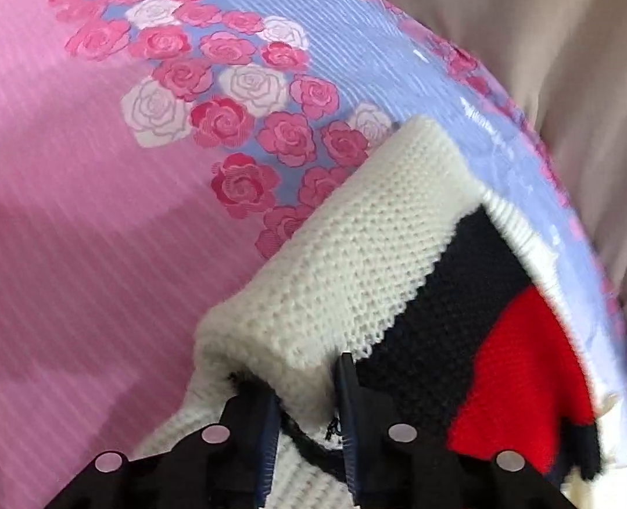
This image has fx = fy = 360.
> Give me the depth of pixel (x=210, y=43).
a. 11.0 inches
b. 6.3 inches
b
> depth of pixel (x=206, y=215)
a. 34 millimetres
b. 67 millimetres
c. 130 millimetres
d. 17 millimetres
c
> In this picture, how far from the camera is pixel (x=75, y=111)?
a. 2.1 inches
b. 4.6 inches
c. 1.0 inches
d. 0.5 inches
b
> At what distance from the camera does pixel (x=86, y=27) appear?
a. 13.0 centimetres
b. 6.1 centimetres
a
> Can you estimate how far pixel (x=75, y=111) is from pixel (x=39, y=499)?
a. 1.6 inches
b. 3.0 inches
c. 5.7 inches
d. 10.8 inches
c
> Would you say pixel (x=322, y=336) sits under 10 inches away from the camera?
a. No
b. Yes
b
